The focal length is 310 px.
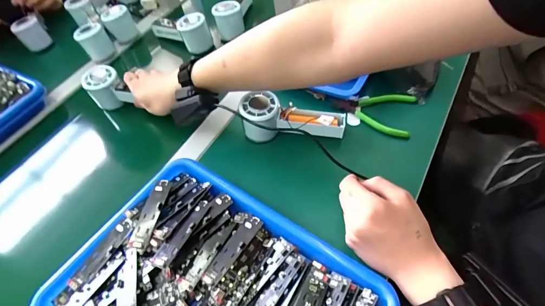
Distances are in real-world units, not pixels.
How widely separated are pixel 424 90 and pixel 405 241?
26.7 cm

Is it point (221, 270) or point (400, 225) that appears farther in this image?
point (221, 270)

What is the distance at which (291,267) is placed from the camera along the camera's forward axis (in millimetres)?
344

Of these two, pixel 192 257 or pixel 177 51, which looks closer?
pixel 192 257

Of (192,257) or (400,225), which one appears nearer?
(400,225)

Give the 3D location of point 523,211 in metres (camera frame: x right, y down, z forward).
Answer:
(0.325, 0.075, 0.402)

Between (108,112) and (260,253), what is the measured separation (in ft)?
1.36

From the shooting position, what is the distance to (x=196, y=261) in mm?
357

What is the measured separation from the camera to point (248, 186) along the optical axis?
436 millimetres

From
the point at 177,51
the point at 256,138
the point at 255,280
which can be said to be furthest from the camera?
the point at 177,51

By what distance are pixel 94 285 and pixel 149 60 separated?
533 mm

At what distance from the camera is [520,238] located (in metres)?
0.38

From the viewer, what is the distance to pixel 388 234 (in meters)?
0.31

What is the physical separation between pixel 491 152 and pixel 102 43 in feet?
2.48

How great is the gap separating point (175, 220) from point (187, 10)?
2.367ft

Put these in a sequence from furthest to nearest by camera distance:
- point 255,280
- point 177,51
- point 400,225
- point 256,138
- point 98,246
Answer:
point 177,51
point 256,138
point 98,246
point 255,280
point 400,225

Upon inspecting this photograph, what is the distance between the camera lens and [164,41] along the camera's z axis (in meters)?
0.69

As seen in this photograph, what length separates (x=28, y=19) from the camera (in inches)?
26.91

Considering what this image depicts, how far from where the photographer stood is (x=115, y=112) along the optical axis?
585 mm

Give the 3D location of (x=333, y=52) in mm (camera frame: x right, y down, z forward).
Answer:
(60, -98, 302)

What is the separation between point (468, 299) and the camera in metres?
0.28

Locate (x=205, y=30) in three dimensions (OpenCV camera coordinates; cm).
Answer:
(-13.1, -23.8, 60.3)

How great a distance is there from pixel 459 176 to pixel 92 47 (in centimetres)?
73.9
